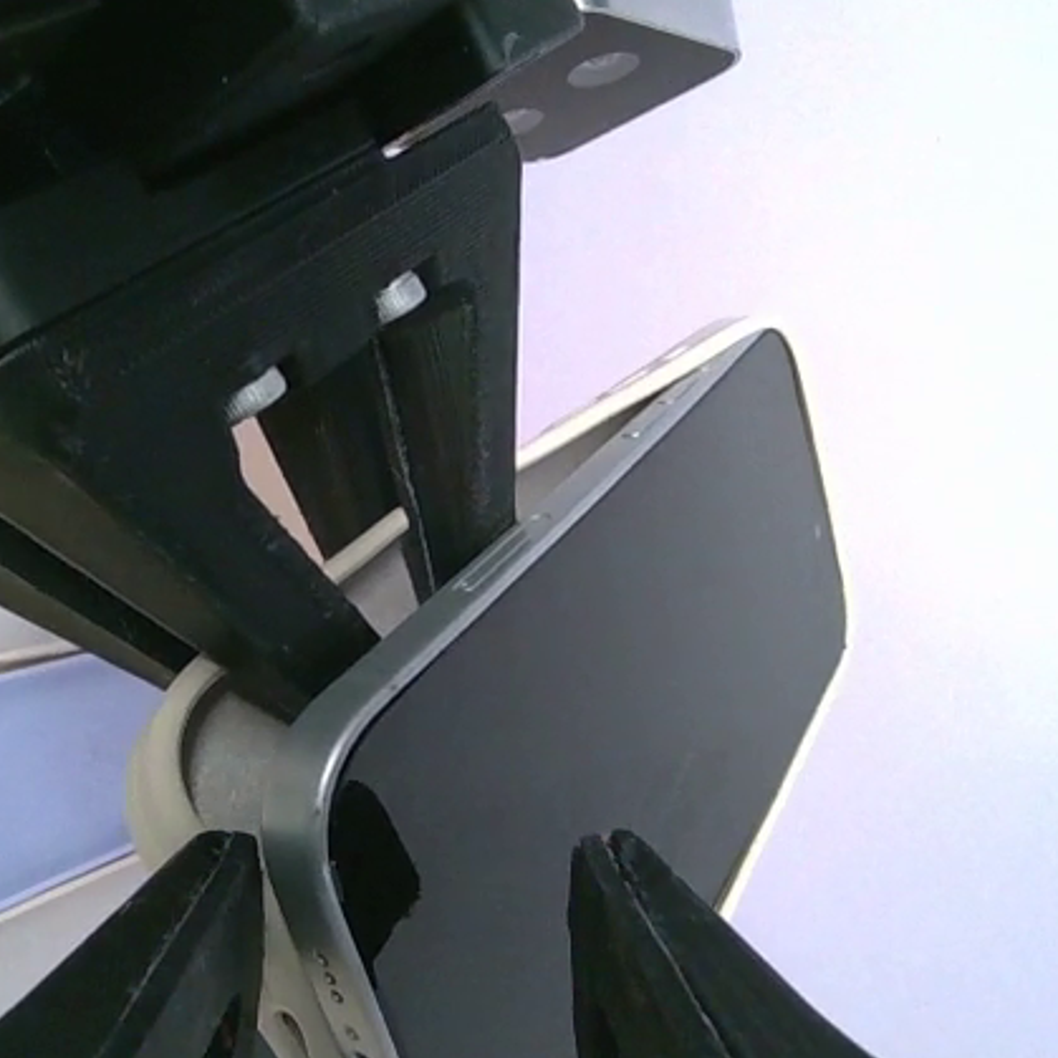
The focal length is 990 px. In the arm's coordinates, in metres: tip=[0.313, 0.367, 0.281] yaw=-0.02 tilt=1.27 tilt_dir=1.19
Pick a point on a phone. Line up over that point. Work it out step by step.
Phone: at (624, 672)
Where the gripper would land: (416, 886)
Error right in the image ≈ 0.026 m
Error up in the image ≈ 0.031 m
Image right, in the arm's axes = (cos(yaw), sin(yaw)) = (cos(-0.02), sin(-0.02)) = (1.000, -0.020)
Image up, in the arm's axes = (-sin(yaw), cos(yaw)) = (0.020, 1.000)
Move = error right × image right + error up × image up = 0.026 × (1.000, -0.020) + 0.031 × (0.020, 1.000) = (0.027, 0.030) m
Target = tip + move = (0.313, 0.367) + (0.027, 0.030) = (0.340, 0.397) m
Distance to move = √(0.027² + 0.030²) = 0.040 m
Lined up to begin with (within 0.02 m)? 0.040 ≥ 0.02, so no
